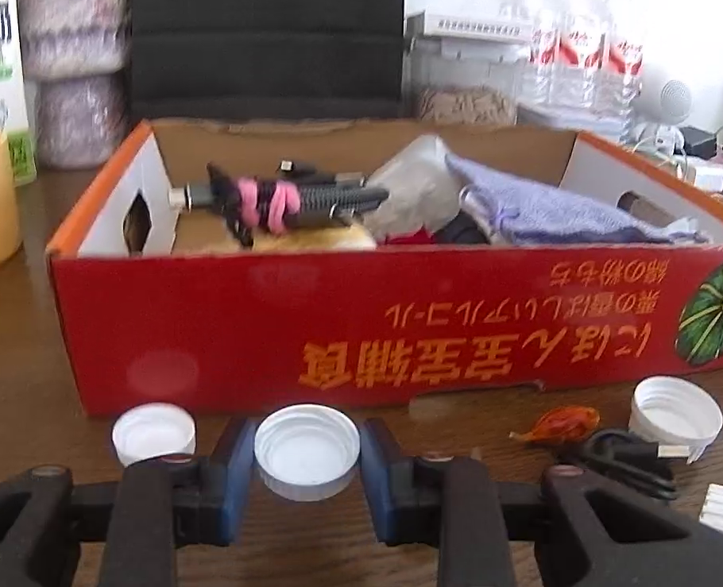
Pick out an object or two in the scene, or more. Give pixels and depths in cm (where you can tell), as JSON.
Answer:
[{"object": "larger white cap", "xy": [678, 408], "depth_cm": 22.4}, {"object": "purple cloth pouch", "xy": [550, 217], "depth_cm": 25.3}, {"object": "white bottle cap", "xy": [307, 452]}, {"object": "black USB cable", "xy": [626, 458]}, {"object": "red cardboard box", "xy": [392, 329], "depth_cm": 21.4}, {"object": "orange scrap", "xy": [559, 422], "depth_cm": 21.5}]

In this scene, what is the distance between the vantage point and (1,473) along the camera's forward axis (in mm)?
181

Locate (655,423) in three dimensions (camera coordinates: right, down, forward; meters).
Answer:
(0.115, 0.050, 0.206)

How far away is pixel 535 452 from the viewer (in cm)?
21.3

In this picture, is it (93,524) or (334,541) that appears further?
(334,541)

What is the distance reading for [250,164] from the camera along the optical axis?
39.9 cm

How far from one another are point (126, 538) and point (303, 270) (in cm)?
13.2

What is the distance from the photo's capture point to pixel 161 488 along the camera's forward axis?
0.280 ft

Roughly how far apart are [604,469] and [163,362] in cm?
15.8

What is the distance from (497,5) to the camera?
2.030 feet

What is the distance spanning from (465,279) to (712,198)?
0.19m

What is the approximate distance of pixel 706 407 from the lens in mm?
218

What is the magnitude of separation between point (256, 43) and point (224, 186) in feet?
1.09

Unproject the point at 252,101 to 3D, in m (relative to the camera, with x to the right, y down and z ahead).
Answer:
(-0.100, -0.179, 0.526)

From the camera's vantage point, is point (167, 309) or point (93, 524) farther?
point (167, 309)

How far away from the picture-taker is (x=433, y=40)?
0.51 m

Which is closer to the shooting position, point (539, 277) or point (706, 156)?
point (539, 277)

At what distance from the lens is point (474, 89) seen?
1.806 feet
